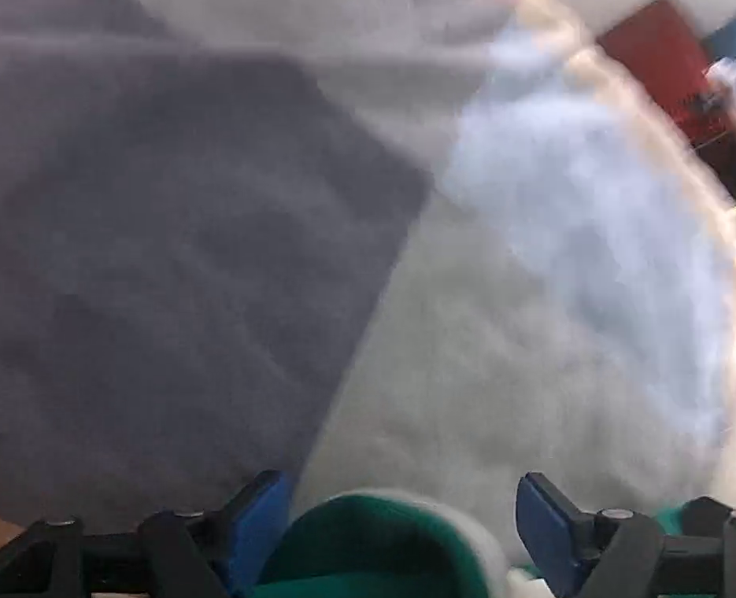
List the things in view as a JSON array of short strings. ["gripper fingers with blue pads", "grey and pale blue cloth", "green item with a pale rim", "red object in the background"]
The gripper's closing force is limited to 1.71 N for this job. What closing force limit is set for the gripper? The closing force limit is 1.71 N.
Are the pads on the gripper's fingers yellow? No, they are blue.
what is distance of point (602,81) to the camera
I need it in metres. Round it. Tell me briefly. Close to 0.34 m.
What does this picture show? A robot gripper with blue pads is over a large cloth with dark grey, light grey and pale blue areas, with a green item with a pale rim between its fingers.
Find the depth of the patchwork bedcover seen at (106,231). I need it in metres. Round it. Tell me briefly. 0.15 m, roughly.
